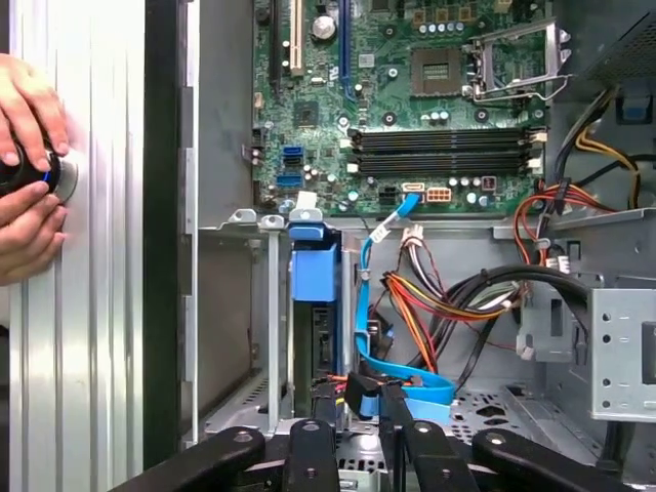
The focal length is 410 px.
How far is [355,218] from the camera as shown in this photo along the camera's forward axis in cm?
35.6

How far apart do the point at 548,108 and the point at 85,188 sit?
1.446 feet

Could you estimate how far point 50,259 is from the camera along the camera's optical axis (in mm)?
404

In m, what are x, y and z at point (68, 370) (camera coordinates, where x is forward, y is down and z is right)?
(0.408, 0.122, -0.265)

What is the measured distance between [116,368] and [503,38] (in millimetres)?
465

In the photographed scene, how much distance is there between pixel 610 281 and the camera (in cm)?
23.2

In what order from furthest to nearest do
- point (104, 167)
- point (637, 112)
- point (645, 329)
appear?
point (104, 167) → point (637, 112) → point (645, 329)

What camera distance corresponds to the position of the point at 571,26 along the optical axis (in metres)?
0.297

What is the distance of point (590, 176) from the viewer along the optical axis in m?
0.329

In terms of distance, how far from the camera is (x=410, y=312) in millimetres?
292

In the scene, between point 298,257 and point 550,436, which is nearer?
point 298,257

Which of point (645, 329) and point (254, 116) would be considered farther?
point (254, 116)

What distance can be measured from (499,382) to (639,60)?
0.851ft

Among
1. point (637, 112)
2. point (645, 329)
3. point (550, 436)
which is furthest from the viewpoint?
point (637, 112)

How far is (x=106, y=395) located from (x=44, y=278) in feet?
0.446

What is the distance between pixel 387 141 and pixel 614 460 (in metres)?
0.259

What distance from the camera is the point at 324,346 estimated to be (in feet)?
0.706

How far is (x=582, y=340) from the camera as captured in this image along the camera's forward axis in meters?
0.284

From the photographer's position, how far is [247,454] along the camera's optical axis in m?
0.096

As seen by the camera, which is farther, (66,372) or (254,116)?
(66,372)

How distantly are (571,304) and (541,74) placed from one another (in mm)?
192

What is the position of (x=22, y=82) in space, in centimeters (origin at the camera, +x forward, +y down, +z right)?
(36.9, -15.5, -28.2)

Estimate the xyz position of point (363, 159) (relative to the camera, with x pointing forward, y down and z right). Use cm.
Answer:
(34.2, -7.7, 3.0)
